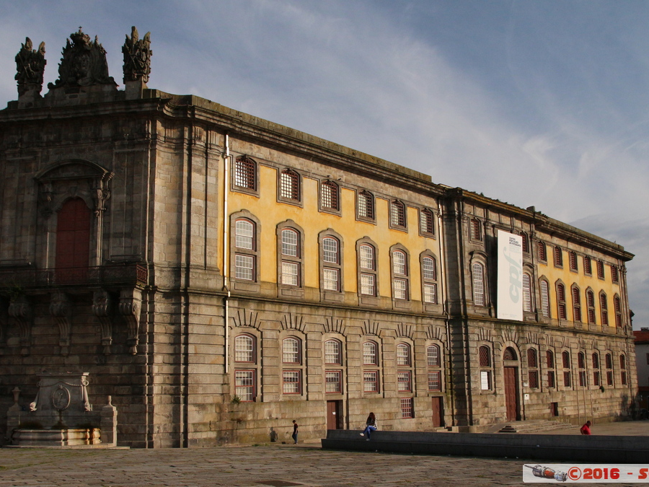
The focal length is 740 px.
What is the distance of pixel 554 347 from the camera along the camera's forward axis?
51.4m

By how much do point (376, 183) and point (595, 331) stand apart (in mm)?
28615

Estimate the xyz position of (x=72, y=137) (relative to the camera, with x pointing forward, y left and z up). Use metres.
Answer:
(29.15, 10.03, 4.22)

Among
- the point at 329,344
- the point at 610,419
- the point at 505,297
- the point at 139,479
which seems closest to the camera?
the point at 139,479

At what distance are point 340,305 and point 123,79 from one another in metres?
14.1

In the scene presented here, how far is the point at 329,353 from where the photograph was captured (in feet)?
113

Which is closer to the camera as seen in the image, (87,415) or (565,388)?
(87,415)

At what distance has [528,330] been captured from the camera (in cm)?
4763

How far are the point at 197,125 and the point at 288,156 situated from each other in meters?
5.37

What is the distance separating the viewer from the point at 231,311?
3000 centimetres

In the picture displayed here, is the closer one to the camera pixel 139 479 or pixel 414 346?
pixel 139 479

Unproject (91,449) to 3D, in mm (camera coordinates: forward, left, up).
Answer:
(25525, 8105, -7163)

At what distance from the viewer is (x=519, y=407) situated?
45.4 metres

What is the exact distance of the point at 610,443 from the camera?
21.8 m

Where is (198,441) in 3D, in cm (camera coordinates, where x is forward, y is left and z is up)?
(2785, 477, -752)

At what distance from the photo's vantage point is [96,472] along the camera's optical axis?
62.0 feet

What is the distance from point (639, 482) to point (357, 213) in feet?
68.4

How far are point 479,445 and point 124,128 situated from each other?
17.8m

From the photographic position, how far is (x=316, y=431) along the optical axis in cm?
3278

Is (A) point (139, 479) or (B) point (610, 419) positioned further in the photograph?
(B) point (610, 419)

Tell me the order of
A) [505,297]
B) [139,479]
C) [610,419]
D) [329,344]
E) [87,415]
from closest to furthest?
[139,479] → [87,415] → [329,344] → [505,297] → [610,419]

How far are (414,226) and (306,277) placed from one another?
932cm

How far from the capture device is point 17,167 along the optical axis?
29.4m
